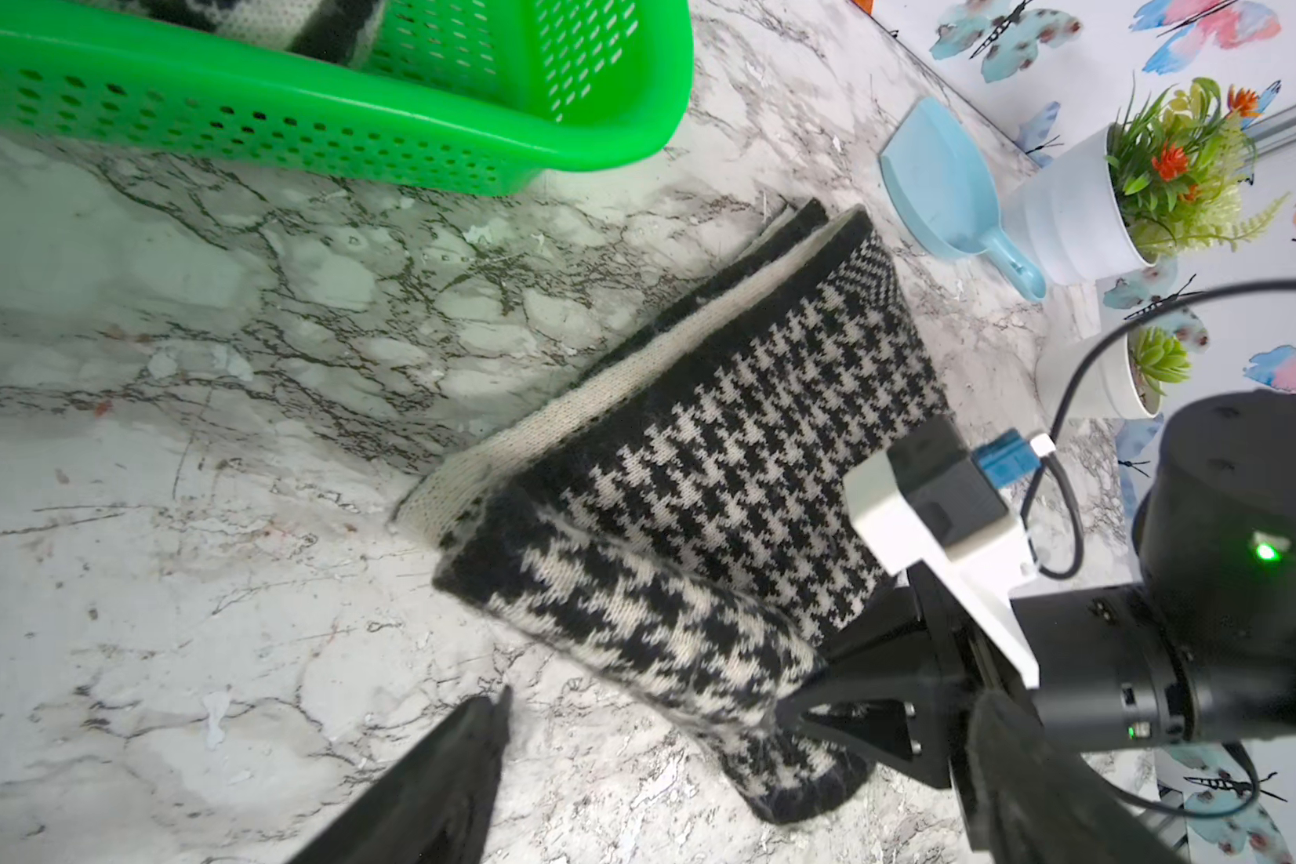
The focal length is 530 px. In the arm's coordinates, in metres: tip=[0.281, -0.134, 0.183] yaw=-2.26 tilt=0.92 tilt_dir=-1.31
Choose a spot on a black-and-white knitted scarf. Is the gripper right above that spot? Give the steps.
Black-and-white knitted scarf: pixel (643, 527)
Spot straight below the gripper: (530, 638)
Offset right in the picture: about 0.063 m
Offset up in the picture: about 0.039 m
Picture right, in the arm's axes = (cos(yaw), sin(yaw)) = (cos(-2.26), sin(-2.26)) = (-0.636, -0.772)
Picture up, in the arm's axes = (-sin(yaw), cos(yaw)) = (0.772, -0.636)
Move = offset right * picture right + offset up * picture up = 0.063 * (-0.636, -0.772) + 0.039 * (0.772, -0.636) = (-0.010, -0.073) m
New position = tip + move = (0.281, -0.134) + (-0.010, -0.073) = (0.271, -0.207) m
Length of the move = sqrt((-0.010)^2 + (-0.073)^2) = 0.074 m
Lined up (within 0.02 m)? 0.074 >= 0.02, so no
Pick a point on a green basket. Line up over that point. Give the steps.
Green basket: pixel (528, 66)
Spot straight below the gripper: (530, 638)
Offset right in the picture: about -0.010 m
Offset up in the picture: about 0.250 m
Picture right, in the arm's axes = (cos(yaw), sin(yaw)) = (cos(-2.26), sin(-2.26)) = (-0.636, -0.772)
Picture up, in the arm's axes = (-sin(yaw), cos(yaw)) = (0.772, -0.636)
Move = offset right * picture right + offset up * picture up = -0.010 * (-0.636, -0.772) + 0.250 * (0.772, -0.636) = (0.199, -0.151) m
New position = tip + move = (0.281, -0.134) + (0.199, -0.151) = (0.480, -0.285) m
Length of the move = sqrt(0.199^2 + (-0.151)^2) = 0.250 m
Lined up before moving (within 0.02 m)? 0.250 >= 0.02, so no
